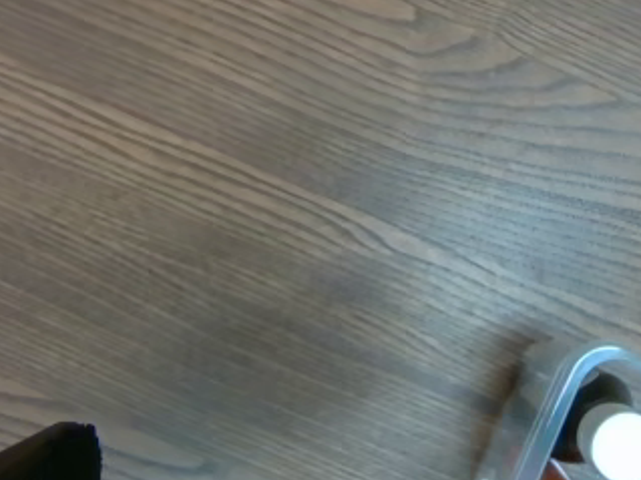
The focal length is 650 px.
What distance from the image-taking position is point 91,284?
0.381 m

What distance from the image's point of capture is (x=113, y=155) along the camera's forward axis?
0.381 metres

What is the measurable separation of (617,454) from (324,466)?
0.173 meters

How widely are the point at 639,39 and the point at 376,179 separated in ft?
0.587

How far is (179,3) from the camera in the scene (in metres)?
0.380

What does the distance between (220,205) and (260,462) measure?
0.478 ft

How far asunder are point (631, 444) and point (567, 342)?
0.119 meters

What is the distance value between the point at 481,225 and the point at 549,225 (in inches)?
1.59

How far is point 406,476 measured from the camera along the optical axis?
0.369 m

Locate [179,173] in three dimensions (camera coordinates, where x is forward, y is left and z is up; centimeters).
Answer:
(37.9, 7.7, 3.7)

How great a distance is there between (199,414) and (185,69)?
0.636ft

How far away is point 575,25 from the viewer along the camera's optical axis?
0.367 metres

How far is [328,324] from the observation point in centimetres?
37.3

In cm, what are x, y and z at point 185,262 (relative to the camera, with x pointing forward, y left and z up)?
(37.8, 7.3, -1.2)

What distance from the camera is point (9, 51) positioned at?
1.264 ft

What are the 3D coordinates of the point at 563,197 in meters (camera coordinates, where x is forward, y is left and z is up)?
(0.366, -0.142, 0.025)

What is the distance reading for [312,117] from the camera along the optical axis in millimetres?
375

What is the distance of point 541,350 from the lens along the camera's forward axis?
366 millimetres
